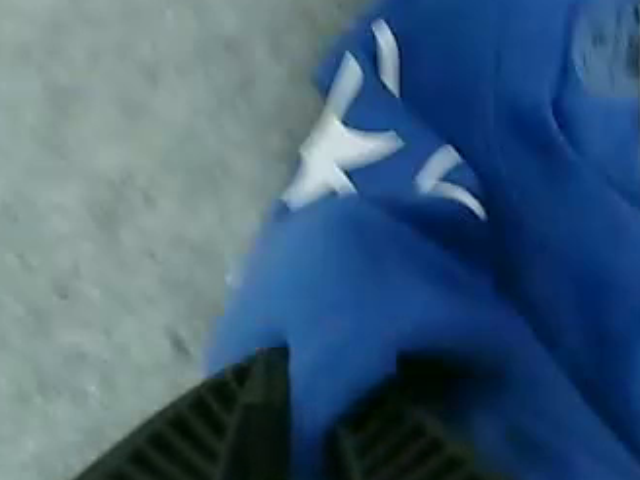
How far does the camera sit from the blue shirt at column 605, row 203, in cm? Just the number.

21.7

How far does the camera sit from point column 59, row 96, in cm? Just the number.

30.7

How far does the camera sit from point column 34, row 447, in cm? Just the number.

30.0

How far does the camera sit from point column 4, row 28, in cm? Just the number.

31.5

How far does the camera sit from point column 623, row 141, in cm? Just the number.

22.1

How far does the camera sit from point column 16, row 473, in cm? Just the number.

30.1

